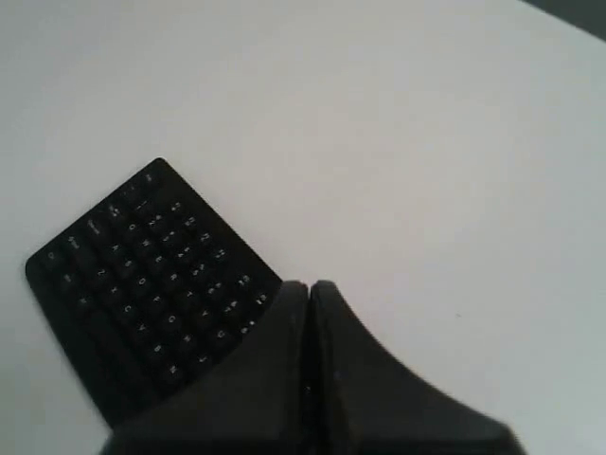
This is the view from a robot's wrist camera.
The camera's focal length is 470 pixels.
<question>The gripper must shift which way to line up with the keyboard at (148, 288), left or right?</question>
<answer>left</answer>
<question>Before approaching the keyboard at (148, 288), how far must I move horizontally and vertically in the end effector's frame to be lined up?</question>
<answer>11.1 centimetres left, 10.0 centimetres down</answer>
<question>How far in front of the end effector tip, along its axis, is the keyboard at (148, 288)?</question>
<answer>19.9 centimetres</answer>
